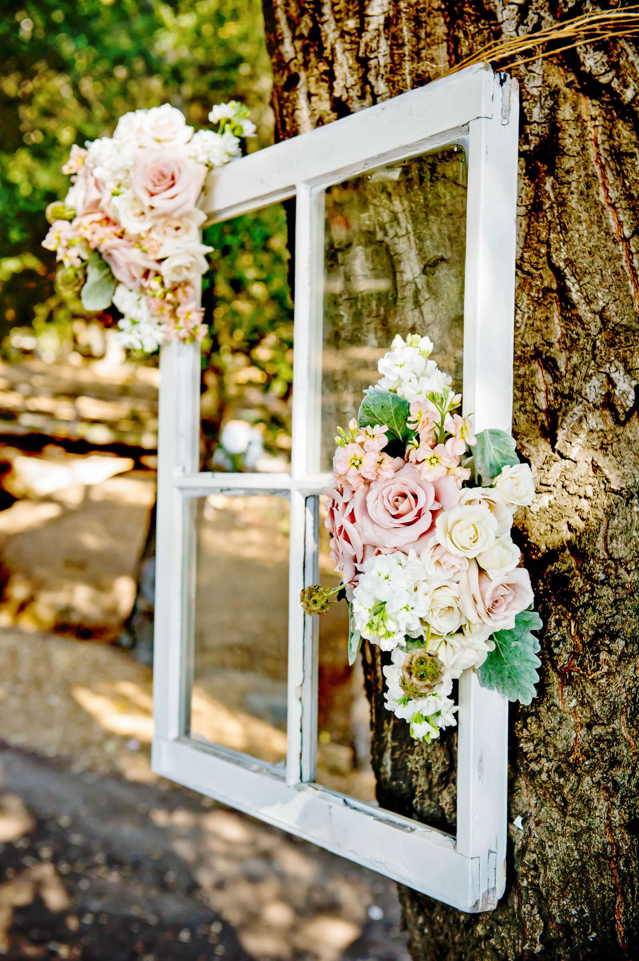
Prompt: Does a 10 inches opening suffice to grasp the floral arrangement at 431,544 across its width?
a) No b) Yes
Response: b)

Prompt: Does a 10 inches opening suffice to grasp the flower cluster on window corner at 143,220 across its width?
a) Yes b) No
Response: a)

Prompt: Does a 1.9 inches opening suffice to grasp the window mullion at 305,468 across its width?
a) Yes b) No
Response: a)

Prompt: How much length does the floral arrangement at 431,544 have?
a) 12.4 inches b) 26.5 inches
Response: a)

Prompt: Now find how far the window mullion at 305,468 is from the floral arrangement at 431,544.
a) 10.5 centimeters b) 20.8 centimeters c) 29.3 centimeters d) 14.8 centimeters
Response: b)

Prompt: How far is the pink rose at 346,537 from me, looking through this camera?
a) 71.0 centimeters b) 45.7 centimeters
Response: a)

